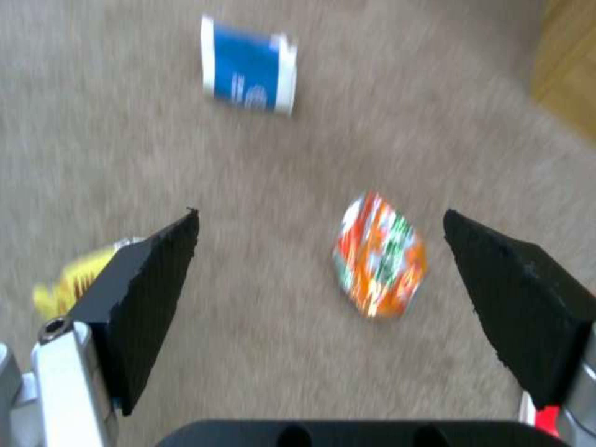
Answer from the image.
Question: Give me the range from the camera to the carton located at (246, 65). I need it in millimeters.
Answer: Looks like 336 millimeters.

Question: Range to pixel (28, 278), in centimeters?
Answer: It's roughly 24.9 centimeters from the lens.

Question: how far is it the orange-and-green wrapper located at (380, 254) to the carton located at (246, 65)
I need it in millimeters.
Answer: Roughly 214 millimeters in a straight line.

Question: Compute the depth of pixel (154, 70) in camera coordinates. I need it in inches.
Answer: Around 13.5 inches.

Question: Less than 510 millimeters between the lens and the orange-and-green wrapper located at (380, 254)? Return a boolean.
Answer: True

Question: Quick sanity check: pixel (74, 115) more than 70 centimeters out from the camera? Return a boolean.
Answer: False

